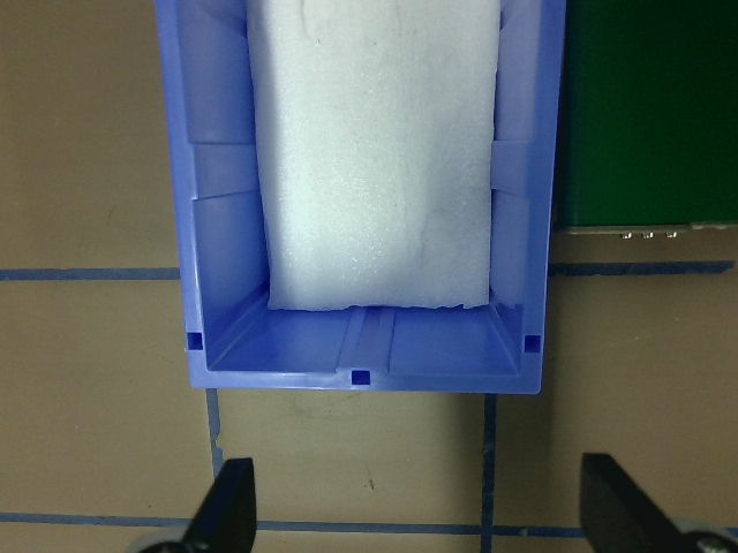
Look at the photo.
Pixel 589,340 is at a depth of 17.1 in.
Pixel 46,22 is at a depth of 15.9 in.
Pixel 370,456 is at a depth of 18.4 in.
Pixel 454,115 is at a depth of 14.6 in.
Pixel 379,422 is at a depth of 18.1 in.
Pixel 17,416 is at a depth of 19.0 in.
